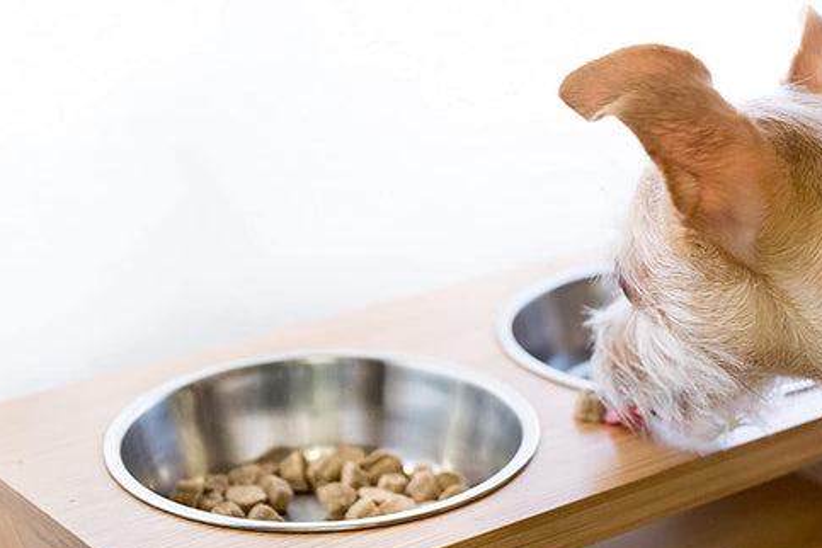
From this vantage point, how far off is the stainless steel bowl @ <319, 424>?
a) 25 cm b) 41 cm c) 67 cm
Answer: c
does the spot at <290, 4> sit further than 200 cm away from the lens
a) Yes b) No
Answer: b
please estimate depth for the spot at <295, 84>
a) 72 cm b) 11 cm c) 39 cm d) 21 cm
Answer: a
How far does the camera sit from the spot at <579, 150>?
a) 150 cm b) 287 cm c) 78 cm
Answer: c
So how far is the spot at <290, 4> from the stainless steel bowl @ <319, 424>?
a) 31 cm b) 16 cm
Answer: b
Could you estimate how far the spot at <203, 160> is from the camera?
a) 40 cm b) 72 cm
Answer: b
